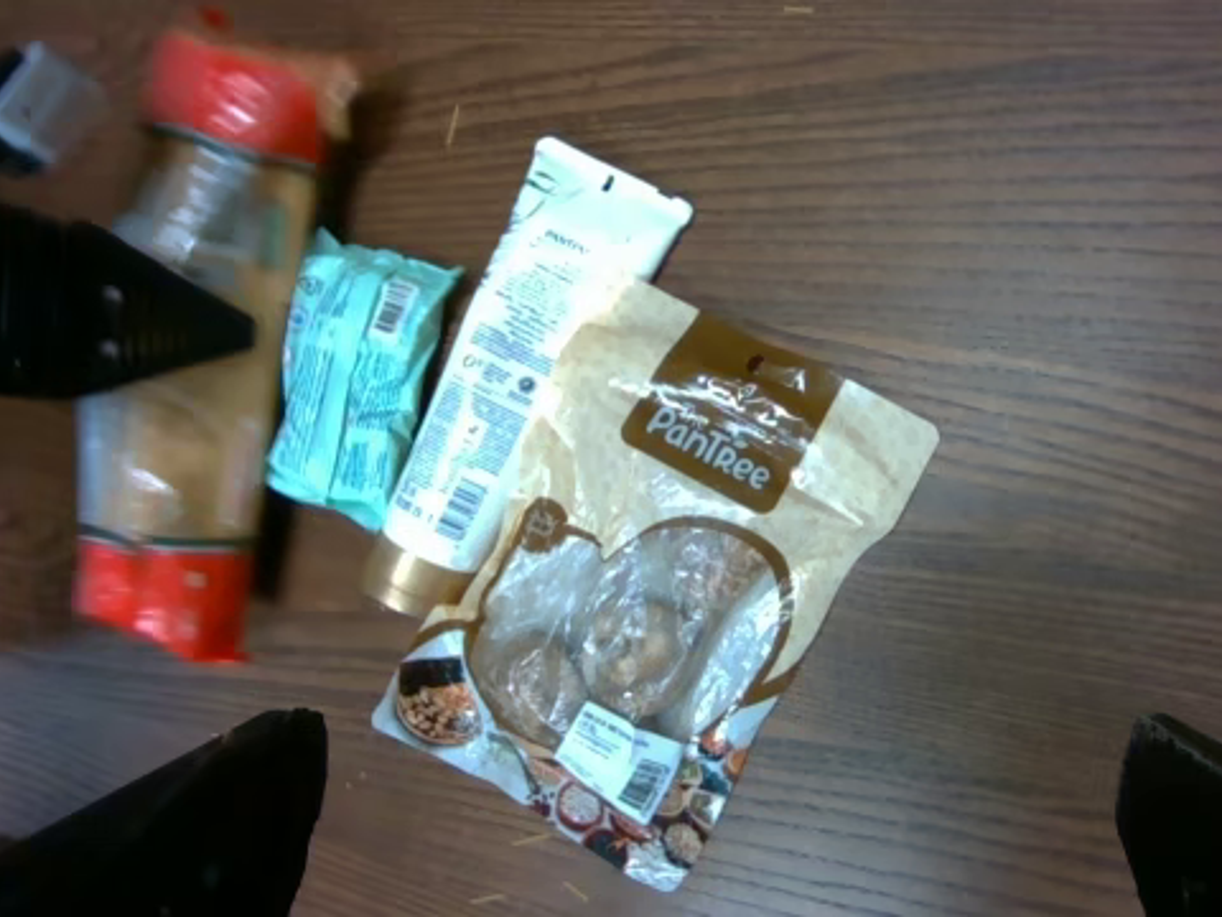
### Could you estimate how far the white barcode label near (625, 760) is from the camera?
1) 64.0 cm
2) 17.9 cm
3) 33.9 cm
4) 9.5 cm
3

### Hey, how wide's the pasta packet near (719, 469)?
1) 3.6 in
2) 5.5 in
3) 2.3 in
2

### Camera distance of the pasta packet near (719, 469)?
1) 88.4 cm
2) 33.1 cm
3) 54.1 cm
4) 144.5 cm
2

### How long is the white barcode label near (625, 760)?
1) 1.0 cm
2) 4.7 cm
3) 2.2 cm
2

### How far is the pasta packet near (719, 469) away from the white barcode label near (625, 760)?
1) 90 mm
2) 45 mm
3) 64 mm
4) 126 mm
4

